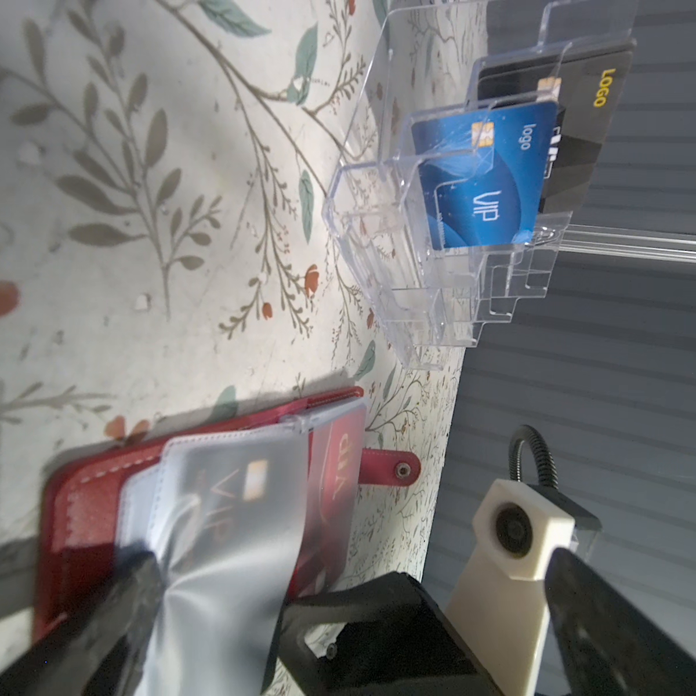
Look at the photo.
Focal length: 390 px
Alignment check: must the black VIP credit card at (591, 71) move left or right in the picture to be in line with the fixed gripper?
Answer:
left
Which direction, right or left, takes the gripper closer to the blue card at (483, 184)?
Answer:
right
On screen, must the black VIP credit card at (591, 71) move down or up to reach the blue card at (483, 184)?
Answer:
down
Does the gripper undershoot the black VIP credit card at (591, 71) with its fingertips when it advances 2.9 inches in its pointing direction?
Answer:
yes
